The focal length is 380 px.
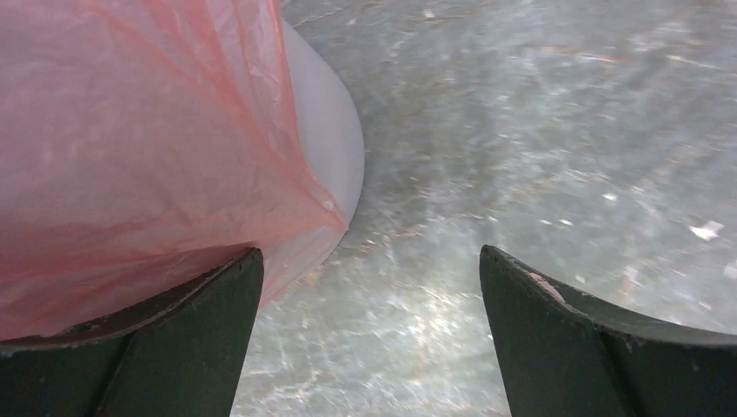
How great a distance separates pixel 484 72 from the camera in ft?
0.745

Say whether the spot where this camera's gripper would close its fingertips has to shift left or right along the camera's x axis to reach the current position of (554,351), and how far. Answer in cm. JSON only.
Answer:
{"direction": "right", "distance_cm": 4.4}

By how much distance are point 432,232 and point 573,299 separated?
5.81 inches

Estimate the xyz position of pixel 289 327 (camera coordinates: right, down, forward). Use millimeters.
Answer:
(-62, 86, 275)

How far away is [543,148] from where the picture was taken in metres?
0.216

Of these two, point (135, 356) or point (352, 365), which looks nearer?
point (135, 356)

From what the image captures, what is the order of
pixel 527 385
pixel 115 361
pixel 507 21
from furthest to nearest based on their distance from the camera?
pixel 507 21 > pixel 527 385 > pixel 115 361

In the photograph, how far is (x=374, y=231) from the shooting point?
25.2cm

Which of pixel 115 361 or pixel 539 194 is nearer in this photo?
pixel 115 361

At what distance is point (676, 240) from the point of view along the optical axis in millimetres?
194

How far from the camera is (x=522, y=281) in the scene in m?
0.105

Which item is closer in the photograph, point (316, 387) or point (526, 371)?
point (526, 371)

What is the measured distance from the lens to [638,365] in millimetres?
60

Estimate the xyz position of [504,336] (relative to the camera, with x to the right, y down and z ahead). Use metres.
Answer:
(0.042, 0.041, 0.120)

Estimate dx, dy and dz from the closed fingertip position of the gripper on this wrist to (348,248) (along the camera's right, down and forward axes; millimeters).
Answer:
(-16, 8, 109)

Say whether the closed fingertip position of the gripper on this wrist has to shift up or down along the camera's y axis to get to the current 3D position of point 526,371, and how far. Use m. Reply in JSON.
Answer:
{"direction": "down", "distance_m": 0.026}

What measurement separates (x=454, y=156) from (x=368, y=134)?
0.060m

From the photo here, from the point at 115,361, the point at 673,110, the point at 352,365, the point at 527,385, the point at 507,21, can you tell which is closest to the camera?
the point at 115,361

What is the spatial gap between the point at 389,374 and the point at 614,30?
0.245m

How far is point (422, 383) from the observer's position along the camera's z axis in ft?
0.792

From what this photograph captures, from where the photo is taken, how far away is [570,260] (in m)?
0.212

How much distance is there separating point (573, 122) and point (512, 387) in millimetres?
158

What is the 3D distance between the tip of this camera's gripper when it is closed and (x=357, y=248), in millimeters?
108

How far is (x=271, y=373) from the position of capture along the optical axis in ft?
0.921

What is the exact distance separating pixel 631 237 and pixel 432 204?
110mm

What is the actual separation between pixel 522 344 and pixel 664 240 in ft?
0.476

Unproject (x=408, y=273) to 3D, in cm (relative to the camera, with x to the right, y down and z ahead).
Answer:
(2.2, 4.1, 24.4)
